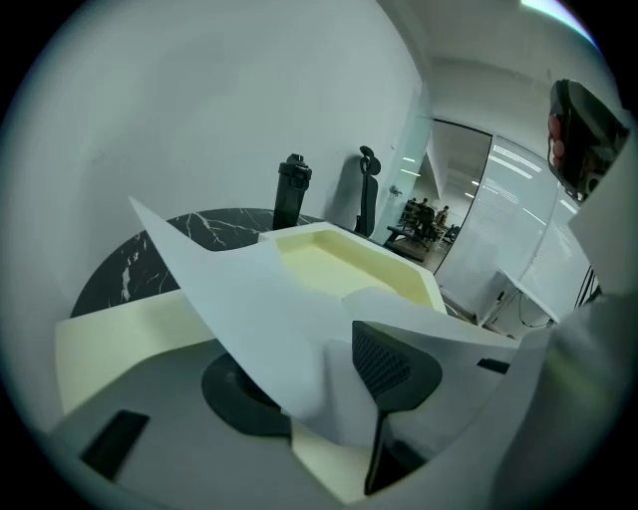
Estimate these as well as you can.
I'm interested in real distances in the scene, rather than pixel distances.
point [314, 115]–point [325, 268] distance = 0.856 metres.
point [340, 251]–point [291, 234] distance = 0.153 metres.
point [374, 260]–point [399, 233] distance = 1.107 metres.
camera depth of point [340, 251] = 0.397 metres.
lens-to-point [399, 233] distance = 1.267 metres.
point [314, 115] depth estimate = 0.651 metres.
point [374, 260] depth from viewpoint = 0.356 metres.
